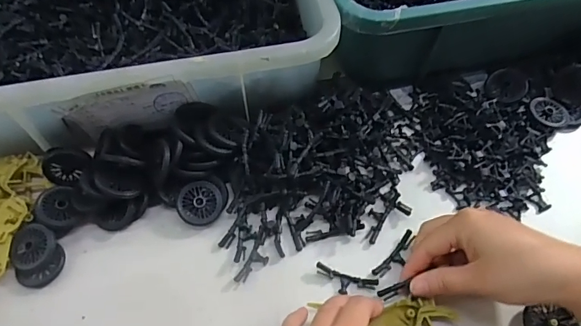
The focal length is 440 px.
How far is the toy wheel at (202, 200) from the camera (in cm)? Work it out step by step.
Opposite edges: (176, 203), (223, 203)
Actual span ≈ 4.0 cm
Span in pixels = 223 − 176 = 47 px
Distance from the camera = focal length × actual span / span in pixels = 440 × 4.0 / 47 = 37.4 cm
